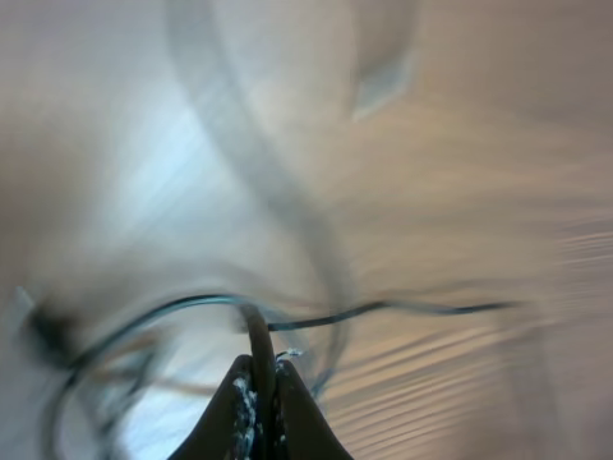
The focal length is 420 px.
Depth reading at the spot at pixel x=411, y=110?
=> The camera sees the spot at pixel x=411, y=110 at a depth of 30.2 cm.
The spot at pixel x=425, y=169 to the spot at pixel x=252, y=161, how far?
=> Measured in 3D, the distance from the spot at pixel x=425, y=169 to the spot at pixel x=252, y=161 is 13.5 cm.
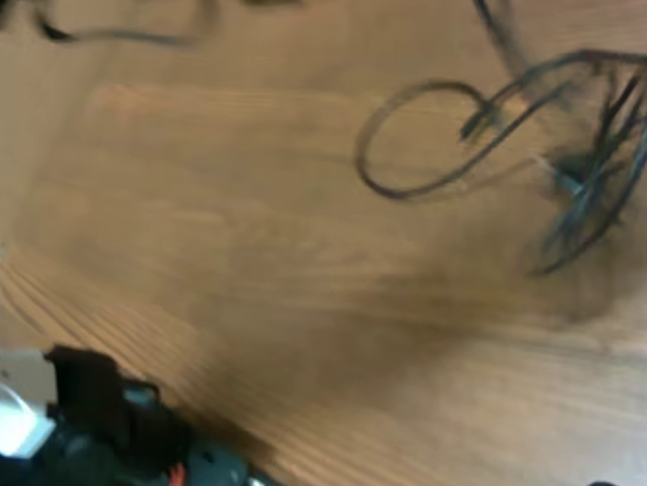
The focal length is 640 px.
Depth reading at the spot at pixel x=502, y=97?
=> The camera sees the spot at pixel x=502, y=97 at a depth of 56.8 cm.
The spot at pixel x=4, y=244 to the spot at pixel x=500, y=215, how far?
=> Measured in 3D, the distance from the spot at pixel x=4, y=244 to the spot at pixel x=500, y=215 is 77.6 cm.
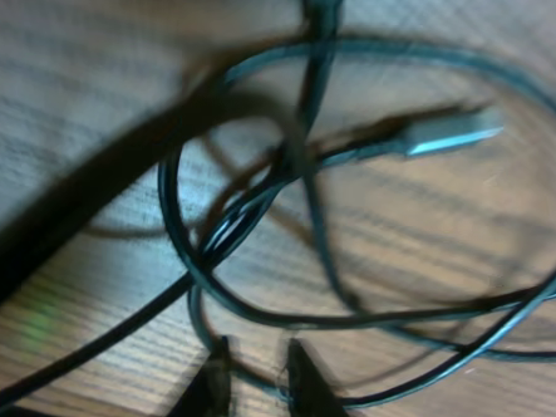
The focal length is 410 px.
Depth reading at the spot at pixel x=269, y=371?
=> The camera sees the spot at pixel x=269, y=371 at a depth of 18.1 cm.
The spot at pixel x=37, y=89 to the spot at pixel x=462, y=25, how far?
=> Measured in 3D, the distance from the spot at pixel x=37, y=89 to the spot at pixel x=462, y=25 is 11.3 cm.
